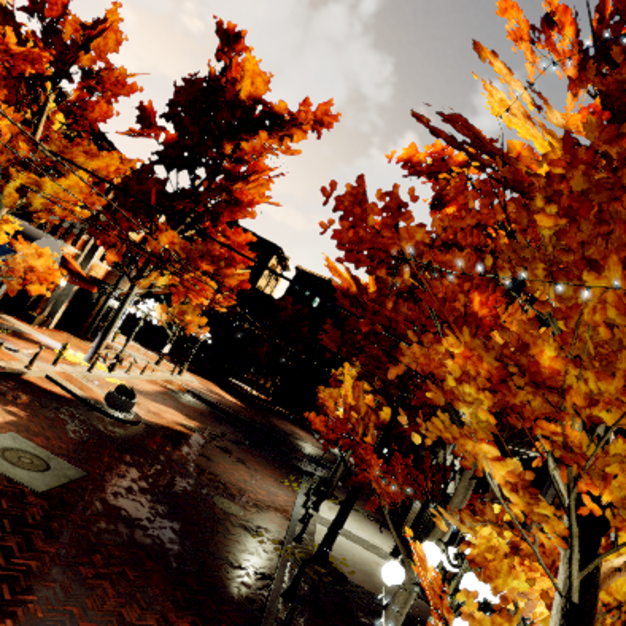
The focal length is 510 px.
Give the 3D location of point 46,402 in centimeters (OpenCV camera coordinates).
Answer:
(-790, 269, 1603)

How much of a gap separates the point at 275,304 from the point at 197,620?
156ft

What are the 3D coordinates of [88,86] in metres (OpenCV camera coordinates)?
(-6.26, -6.39, 14.94)

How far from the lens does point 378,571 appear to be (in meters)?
15.8

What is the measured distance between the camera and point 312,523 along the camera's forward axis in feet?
56.3

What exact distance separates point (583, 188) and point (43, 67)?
12.2 m

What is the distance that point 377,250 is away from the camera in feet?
12.7

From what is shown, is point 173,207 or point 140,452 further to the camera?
point 173,207

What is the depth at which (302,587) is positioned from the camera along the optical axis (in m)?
11.8

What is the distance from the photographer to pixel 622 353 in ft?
7.69

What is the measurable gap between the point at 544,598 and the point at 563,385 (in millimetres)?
2463

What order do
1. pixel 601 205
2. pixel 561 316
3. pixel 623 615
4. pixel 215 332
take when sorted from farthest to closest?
pixel 215 332
pixel 623 615
pixel 561 316
pixel 601 205

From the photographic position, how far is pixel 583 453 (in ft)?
8.82

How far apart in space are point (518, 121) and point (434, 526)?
6.77 meters

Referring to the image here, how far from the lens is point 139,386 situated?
25.6m

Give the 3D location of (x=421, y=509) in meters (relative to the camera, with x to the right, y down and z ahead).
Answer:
(4.39, 7.79, 19.91)

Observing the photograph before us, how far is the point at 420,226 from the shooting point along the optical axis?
378cm

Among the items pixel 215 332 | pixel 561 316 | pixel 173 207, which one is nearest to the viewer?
pixel 561 316

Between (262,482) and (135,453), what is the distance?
19.3 feet

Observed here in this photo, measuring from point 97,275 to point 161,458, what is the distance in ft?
54.3

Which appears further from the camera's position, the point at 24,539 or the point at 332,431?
the point at 332,431

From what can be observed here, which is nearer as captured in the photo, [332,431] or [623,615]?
[623,615]

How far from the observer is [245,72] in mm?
22345
